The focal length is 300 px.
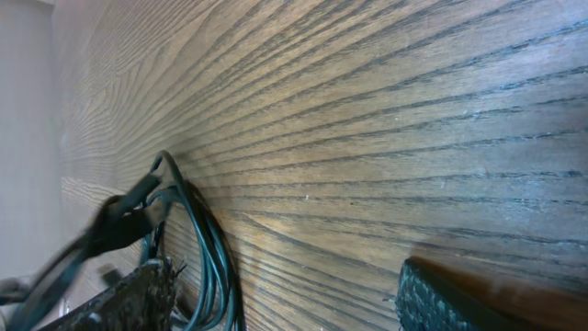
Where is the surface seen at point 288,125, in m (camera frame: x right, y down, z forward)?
(-0.001, -0.017, 0.134)

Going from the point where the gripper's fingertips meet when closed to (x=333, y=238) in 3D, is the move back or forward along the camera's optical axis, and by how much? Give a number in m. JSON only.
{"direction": "forward", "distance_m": 0.024}

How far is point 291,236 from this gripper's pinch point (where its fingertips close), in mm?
41

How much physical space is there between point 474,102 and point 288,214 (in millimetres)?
86

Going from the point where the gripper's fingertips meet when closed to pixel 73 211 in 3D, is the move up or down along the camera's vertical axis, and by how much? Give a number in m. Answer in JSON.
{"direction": "down", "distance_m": 0.059}

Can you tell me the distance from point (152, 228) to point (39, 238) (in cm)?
71.3

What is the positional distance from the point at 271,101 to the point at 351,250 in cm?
7.6

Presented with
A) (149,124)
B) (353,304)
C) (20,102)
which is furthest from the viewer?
(20,102)

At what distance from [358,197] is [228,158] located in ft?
0.29

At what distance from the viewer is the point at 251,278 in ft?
0.53

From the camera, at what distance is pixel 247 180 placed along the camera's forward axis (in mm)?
158

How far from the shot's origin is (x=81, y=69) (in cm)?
46.7

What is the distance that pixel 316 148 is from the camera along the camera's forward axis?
122 mm

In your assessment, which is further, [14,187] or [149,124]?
[14,187]

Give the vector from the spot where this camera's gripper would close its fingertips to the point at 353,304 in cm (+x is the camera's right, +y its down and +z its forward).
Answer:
(2.4, 1.9, 1.8)

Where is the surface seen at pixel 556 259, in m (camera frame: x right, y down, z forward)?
(0.063, 0.023, 0.070)

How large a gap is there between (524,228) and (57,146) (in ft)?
2.91

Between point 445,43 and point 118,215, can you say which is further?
point 118,215

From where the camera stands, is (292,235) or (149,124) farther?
(149,124)

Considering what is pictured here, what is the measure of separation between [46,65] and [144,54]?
0.62 meters

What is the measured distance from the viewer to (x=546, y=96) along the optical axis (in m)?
0.07

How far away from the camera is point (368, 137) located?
105mm

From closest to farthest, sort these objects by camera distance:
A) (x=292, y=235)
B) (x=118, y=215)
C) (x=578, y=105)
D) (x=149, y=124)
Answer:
(x=578, y=105) < (x=292, y=235) < (x=118, y=215) < (x=149, y=124)

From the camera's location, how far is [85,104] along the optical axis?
453 millimetres

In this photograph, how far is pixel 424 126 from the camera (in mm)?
91

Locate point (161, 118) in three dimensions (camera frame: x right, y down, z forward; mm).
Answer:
(-105, -37, 239)

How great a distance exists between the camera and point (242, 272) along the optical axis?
167 mm
